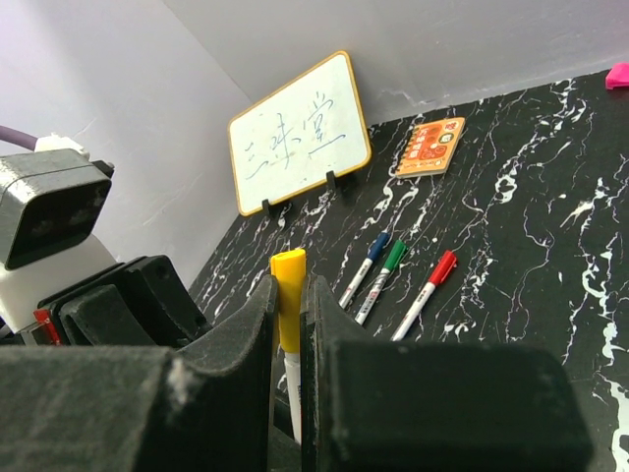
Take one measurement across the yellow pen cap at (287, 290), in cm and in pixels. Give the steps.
True size ≈ 3.9 cm
Edges: (287, 252), (287, 351)
Size in pixels = 351 - 252 = 99 px
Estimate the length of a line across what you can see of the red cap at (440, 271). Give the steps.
True size ≈ 4.1 cm
Edges: (433, 284), (453, 253)
Size in pixels = √((453 - 433)² + (284 - 253)²) = 37 px
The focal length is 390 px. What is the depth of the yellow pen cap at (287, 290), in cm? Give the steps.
Depth = focal length × true size / size in pixels = 390 × 3.9 / 99 = 15.4 cm
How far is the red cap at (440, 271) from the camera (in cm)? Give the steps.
Depth = focal length × true size / size in pixels = 390 × 4.1 / 37 = 43.2 cm
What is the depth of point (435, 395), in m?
0.03
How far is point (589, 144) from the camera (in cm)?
40.2
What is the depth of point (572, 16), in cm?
44.4
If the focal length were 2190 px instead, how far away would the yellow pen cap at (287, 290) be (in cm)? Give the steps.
Depth = focal length × true size / size in pixels = 2190 × 3.9 / 99 = 86.3 cm
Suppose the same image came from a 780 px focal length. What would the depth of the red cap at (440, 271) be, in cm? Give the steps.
Depth = focal length × true size / size in pixels = 780 × 4.1 / 37 = 86.4 cm
